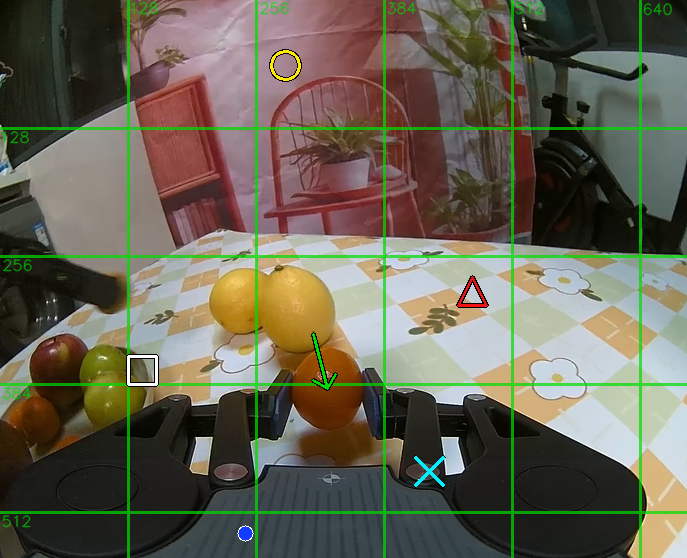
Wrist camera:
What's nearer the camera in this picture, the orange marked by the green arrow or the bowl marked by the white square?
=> orange
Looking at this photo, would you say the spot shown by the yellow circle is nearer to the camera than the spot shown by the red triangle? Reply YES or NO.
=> NO.
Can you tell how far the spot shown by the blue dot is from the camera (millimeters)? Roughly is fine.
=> 38
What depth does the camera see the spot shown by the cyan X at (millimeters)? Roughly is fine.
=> 57
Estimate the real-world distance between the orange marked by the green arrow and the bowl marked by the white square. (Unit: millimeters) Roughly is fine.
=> 163
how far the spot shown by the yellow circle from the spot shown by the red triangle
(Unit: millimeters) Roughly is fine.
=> 768
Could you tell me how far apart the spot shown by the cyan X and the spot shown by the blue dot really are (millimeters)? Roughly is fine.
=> 38
